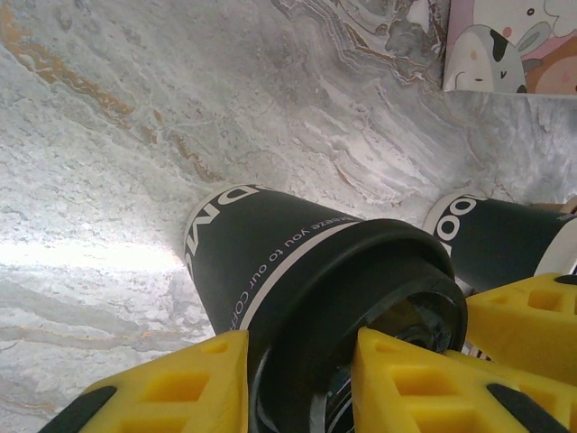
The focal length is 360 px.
In camera coordinates, the spot at pixel (14, 340) has a depth of 6.3 in.
In camera coordinates, the marble tabletop at (72, 257) has a depth of 6.4 in.
In camera coordinates, the spot at pixel (200, 88) has a depth of 6.6 in.
In camera coordinates, the spot at pixel (105, 279) has a depth of 6.8 in.
In camera coordinates, the spot at pixel (50, 68) has a depth of 5.3 in.
